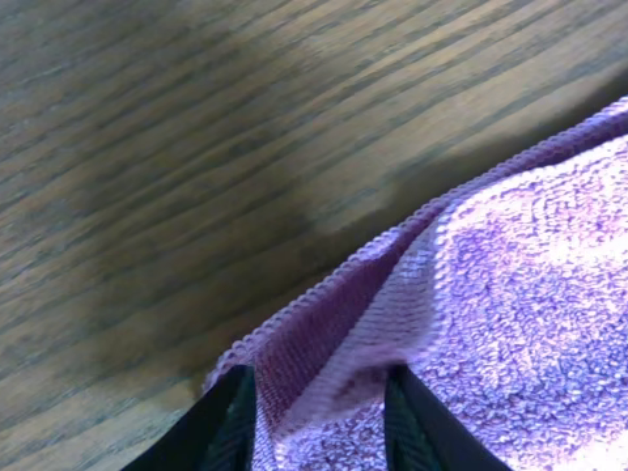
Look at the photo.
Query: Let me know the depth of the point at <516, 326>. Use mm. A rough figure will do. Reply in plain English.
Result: The distance from the camera to the point at <516, 326> is 116 mm.
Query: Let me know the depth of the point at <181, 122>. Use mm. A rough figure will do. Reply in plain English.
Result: The camera is separated from the point at <181, 122> by 115 mm.
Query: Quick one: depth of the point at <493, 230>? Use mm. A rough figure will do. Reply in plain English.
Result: The depth of the point at <493, 230> is 111 mm.
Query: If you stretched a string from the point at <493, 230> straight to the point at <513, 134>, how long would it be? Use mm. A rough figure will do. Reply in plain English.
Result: The distance separating the point at <493, 230> and the point at <513, 134> is roughly 32 mm.
